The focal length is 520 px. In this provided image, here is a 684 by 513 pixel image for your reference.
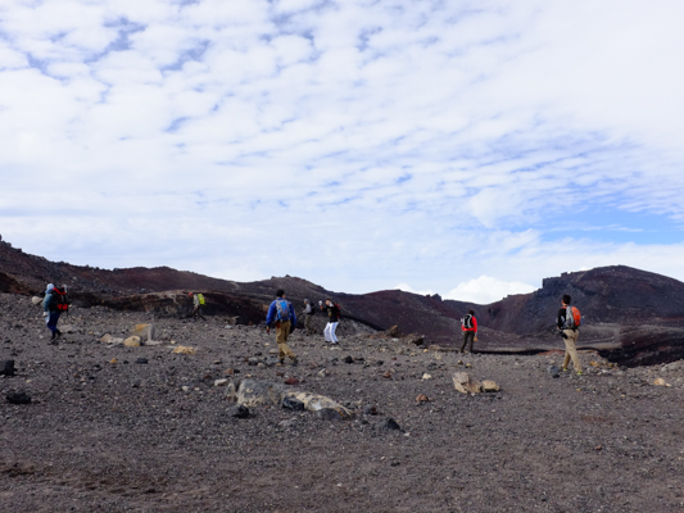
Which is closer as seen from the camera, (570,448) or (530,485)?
(530,485)

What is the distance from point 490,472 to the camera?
255 inches

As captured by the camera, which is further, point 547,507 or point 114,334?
point 114,334

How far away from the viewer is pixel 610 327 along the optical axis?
4934cm

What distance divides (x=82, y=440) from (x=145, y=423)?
101 centimetres

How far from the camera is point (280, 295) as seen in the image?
13.2 metres

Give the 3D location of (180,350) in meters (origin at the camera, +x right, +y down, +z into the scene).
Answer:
(-4.46, 2.61, 14.48)

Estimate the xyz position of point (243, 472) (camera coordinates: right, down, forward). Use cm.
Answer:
(-120, 263, 633)

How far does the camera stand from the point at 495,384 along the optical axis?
11.1 metres

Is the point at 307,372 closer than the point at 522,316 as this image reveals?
Yes

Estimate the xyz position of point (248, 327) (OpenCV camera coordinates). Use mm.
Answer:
(-4566, 3488, 25489)

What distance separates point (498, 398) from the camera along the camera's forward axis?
10.4 meters

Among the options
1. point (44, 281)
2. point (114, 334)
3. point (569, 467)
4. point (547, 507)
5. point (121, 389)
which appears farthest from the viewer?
point (44, 281)

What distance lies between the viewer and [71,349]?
46.8 feet

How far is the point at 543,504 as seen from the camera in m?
5.59

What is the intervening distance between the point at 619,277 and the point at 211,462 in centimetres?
6986

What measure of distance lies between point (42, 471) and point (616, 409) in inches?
381

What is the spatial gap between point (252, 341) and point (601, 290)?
57856 mm

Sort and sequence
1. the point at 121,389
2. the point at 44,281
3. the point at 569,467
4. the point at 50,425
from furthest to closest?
1. the point at 44,281
2. the point at 121,389
3. the point at 50,425
4. the point at 569,467

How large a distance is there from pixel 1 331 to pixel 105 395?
33.3 feet

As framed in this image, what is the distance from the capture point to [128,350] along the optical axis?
47.8 feet

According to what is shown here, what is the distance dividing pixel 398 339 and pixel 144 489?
69.2ft

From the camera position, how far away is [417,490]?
583 cm
